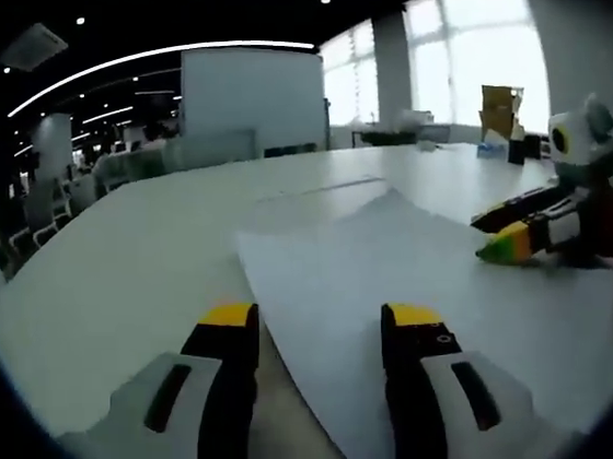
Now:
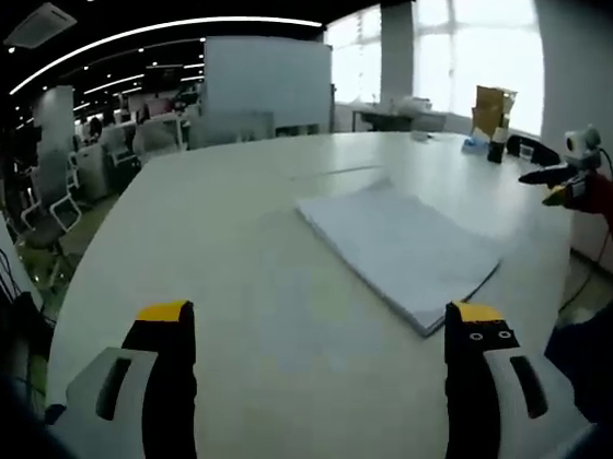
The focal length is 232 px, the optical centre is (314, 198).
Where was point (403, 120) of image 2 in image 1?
[405, 136]
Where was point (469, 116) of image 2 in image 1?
[474, 124]
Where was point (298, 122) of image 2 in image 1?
[290, 143]
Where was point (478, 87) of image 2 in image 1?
[484, 87]
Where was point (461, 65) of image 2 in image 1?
[459, 71]
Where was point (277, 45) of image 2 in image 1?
[262, 58]
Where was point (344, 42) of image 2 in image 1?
[337, 61]
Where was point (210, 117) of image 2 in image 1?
[191, 138]
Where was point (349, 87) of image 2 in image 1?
[346, 108]
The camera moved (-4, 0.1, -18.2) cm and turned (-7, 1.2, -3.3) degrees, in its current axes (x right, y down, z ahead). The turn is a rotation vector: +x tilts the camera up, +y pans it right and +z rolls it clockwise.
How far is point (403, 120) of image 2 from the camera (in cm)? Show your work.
Match in image 1: (405, 136)
Lens distortion: too large to triangulate
Depth ≈ 246.2 cm
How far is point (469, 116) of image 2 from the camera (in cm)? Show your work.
Match in image 1: (474, 124)
Lens distortion: too large to triangulate
Depth ≈ 206.2 cm
